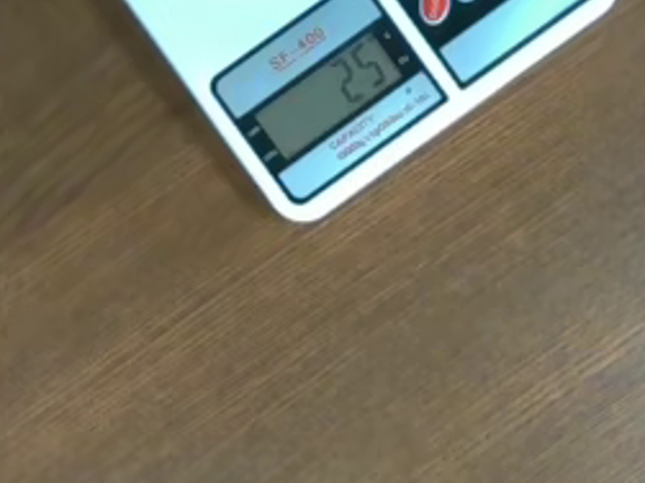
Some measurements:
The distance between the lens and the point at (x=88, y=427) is 314 millimetres.
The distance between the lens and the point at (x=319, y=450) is 308 millimetres.
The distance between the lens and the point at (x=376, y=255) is 313 millimetres.
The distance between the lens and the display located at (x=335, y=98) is 301 millimetres.
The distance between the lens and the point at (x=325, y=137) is 301 millimetres.
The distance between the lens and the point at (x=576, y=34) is 317 millimetres.
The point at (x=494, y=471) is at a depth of 304 millimetres.
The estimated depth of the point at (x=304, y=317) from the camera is 313 millimetres.
